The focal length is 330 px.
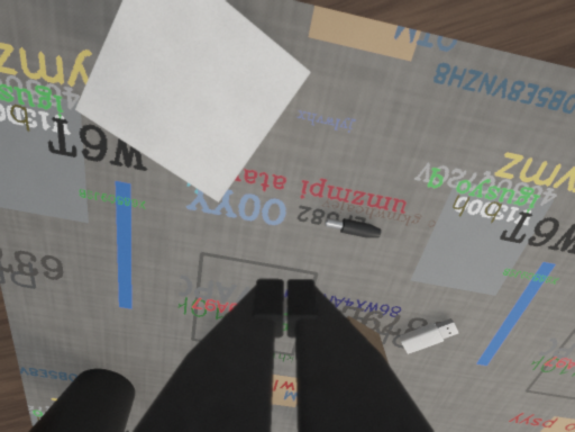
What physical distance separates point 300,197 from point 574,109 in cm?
15.4

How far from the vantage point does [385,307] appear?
235 millimetres

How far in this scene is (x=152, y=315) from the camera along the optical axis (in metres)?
0.240

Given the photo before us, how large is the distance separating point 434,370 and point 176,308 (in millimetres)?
209

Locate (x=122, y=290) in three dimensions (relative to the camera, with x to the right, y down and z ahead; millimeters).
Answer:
(-116, 53, 230)

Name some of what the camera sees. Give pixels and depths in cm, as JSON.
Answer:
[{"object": "plug", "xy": [354, 227], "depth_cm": 19.7}, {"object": "cube", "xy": [190, 87], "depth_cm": 11.4}]

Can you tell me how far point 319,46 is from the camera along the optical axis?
162 millimetres

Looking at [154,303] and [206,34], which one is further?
[154,303]

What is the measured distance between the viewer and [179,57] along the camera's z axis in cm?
11.0

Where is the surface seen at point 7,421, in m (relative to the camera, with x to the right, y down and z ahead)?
(-0.256, 0.188, 0.298)

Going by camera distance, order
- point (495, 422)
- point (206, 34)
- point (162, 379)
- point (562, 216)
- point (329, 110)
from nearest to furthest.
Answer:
point (206, 34) < point (329, 110) < point (562, 216) < point (162, 379) < point (495, 422)

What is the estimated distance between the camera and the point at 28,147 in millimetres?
186

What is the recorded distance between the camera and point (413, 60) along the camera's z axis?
0.165m

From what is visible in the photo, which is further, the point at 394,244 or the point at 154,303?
the point at 154,303

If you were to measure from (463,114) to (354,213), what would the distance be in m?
0.080

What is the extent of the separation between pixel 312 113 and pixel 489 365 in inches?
9.55

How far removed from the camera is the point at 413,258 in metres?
0.216

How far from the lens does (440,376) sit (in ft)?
0.871
